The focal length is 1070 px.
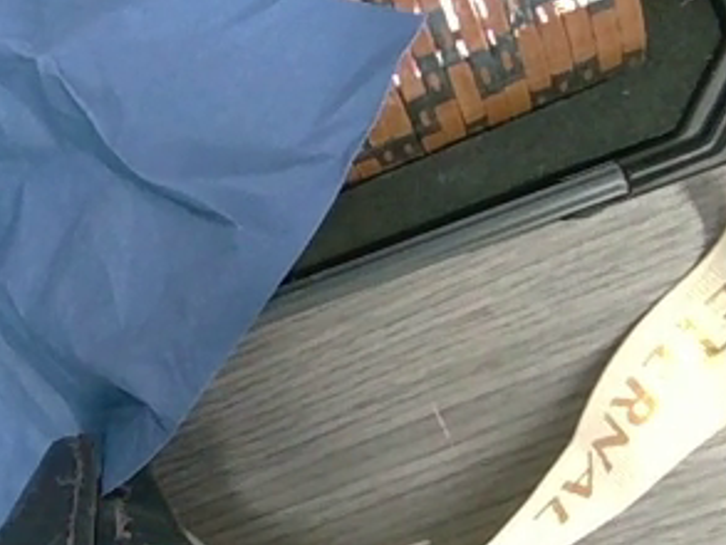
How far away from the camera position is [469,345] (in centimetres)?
22.9

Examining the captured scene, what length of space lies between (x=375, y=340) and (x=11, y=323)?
9.7cm

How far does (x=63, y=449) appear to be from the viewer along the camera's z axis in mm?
135

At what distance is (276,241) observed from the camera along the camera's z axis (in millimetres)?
135

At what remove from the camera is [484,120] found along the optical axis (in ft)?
0.562

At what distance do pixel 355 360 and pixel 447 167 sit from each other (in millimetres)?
65

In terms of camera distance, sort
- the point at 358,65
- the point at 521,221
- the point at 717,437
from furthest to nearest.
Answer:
the point at 717,437
the point at 521,221
the point at 358,65

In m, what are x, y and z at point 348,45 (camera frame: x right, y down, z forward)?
(-0.002, -0.028, 0.136)

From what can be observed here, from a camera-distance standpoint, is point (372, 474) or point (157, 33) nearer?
point (157, 33)

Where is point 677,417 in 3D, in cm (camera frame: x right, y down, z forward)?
(5.9, 2.8, 22.3)

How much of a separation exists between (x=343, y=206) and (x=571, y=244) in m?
0.065

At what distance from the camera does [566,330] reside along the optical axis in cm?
22.7

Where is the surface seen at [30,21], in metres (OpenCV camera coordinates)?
(-0.044, -0.034, 0.141)

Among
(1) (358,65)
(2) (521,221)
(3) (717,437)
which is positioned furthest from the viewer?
(3) (717,437)

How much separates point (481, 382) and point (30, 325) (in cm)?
10.9

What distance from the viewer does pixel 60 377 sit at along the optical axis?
0.146 meters

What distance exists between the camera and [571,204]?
0.174 meters

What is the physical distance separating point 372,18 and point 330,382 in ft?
0.361

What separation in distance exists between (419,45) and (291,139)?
33 millimetres

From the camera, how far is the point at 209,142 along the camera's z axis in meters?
0.137

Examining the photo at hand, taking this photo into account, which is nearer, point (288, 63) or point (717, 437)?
point (288, 63)

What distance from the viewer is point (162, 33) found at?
0.453 feet

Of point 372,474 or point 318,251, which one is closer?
point 318,251
